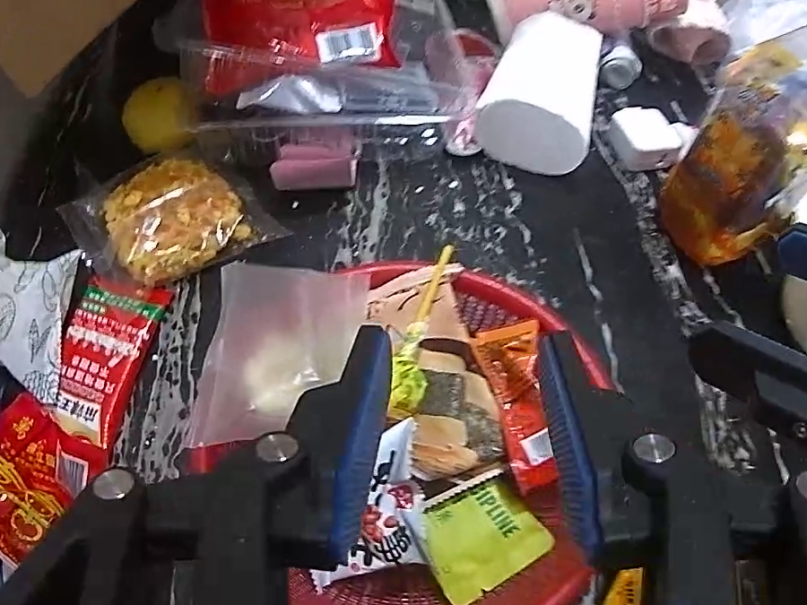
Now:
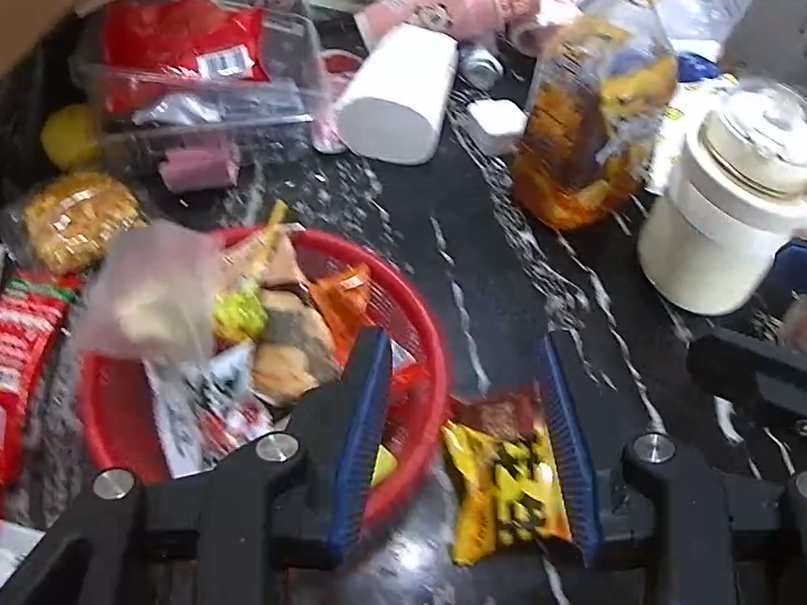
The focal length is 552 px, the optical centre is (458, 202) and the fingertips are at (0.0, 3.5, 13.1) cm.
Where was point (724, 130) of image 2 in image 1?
out of view
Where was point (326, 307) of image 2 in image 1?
[491, 371]
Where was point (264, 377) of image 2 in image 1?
[419, 452]
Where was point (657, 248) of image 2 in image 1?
out of view
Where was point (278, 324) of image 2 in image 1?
[436, 389]
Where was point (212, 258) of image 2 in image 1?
[354, 303]
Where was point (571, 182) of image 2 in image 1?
[733, 222]
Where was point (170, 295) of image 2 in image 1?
[307, 352]
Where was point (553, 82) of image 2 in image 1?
[733, 115]
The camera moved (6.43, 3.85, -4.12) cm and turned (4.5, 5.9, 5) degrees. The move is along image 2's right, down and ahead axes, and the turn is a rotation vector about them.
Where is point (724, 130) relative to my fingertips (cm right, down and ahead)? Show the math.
Same point in image 1: out of view, so can't triangulate
Estimated depth ~ 29.8 cm
Right of the camera ~ 15.8 cm
Down from the camera ~ -4.3 cm
From the fingertips = (right, down, depth) - fingertips = (15.8, -4.3, 29.8) - (0.0, 3.5, 13.1) = (15.8, -7.8, 16.7) cm
Would closing now pinch that exact spot? no
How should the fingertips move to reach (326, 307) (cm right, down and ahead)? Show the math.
Same point in image 1: (491, 371)
Lens distortion: small
With the camera's turn undone = (491, 371) rotated by (-4.5, -5.9, -5) degrees = (451, 418)
Disparity in x = 451 - 326 = 125 px
Pixels from centre = 451 - 458 = -7 px
Depth = (focal length * move right - pixels from centre * move ahead) / disparity = (552 * 6.43 - (-7) * (-4.12)) / 125 = (3549.36 - 28.84) / 125 = 3520.52 / 125 = 28.2 cm
Right of the camera ~ -7.0 cm
Down from the camera ~ 5.5 cm
From the fingertips = (right, down, depth) - fingertips = (-7.0, 5.5, 28.2) - (0.0, 3.5, 13.1) = (-7.0, 2.0, 15.1) cm
Would closing now pinch that exact spot? no
